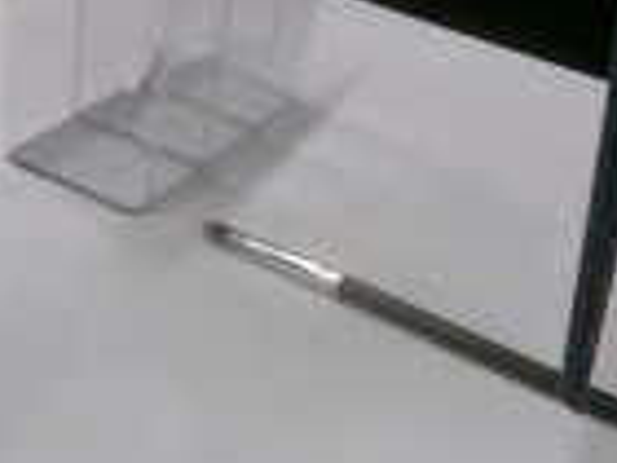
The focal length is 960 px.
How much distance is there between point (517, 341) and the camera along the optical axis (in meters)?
0.304

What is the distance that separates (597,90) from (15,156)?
29.9cm

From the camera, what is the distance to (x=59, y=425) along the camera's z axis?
24.1cm

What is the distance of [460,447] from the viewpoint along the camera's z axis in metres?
0.260

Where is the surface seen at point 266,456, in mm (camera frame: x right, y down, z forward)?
(-11, 58, 245)

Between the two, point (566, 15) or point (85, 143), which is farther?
point (566, 15)

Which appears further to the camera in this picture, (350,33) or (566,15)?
(566,15)

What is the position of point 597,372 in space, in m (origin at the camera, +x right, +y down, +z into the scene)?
(0.091, 0.044, 0.299)

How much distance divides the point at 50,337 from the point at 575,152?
255mm

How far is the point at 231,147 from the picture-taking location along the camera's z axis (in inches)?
14.56

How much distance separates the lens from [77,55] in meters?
0.304

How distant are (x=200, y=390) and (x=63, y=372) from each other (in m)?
0.037

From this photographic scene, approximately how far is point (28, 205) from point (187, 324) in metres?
0.076

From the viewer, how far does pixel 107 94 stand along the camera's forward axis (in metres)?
0.308

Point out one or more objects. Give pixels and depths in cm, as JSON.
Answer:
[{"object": "box", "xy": [165, 6], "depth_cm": 28.6}]

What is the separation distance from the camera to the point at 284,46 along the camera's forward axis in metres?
0.377

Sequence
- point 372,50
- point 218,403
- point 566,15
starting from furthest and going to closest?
point 566,15 → point 372,50 → point 218,403

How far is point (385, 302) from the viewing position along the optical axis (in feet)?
0.987
